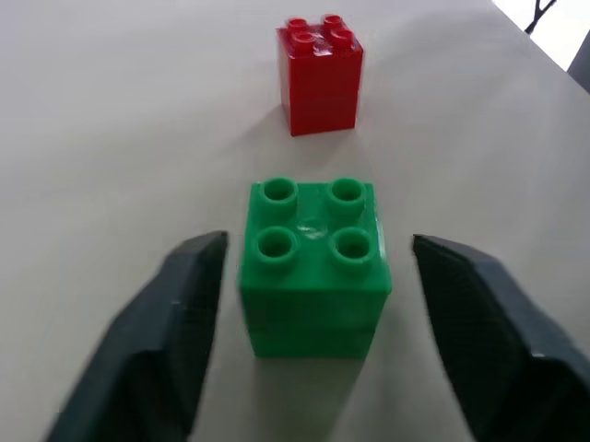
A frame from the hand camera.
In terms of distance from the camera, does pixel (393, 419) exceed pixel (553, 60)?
no
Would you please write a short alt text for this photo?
Gripper near two items on a pale surface
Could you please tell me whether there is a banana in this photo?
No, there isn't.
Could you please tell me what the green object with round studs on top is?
It is a toy building block.
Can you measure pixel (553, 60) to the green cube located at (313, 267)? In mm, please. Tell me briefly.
roughly 215 mm
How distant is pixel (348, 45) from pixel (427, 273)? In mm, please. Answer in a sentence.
I'd say 103 mm.
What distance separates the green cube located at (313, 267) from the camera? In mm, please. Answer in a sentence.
I'd estimate 81 mm.
